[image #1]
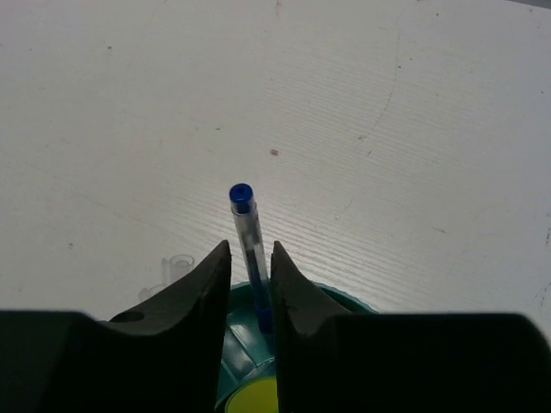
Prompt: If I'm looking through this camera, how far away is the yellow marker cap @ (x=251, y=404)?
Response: Approximately 14.4 cm

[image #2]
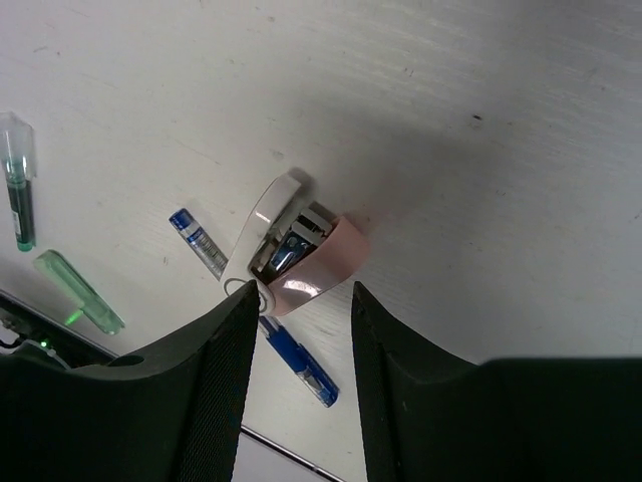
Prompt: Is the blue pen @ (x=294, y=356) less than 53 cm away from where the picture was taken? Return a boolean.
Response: True

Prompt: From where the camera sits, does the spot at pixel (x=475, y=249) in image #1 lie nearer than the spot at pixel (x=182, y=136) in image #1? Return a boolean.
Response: True

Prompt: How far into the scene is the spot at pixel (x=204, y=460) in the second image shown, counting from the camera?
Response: Approximately 8.0 cm

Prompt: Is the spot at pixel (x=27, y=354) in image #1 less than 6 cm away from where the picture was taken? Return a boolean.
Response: True

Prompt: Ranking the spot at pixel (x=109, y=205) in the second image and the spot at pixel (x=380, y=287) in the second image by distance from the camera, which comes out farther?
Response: The spot at pixel (x=109, y=205) in the second image

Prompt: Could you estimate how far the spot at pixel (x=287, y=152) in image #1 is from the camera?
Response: Approximately 31.4 cm

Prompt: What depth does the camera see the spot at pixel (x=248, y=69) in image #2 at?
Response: Approximately 12.9 cm

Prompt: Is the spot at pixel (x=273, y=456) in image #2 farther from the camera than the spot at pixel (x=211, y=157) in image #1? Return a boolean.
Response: True

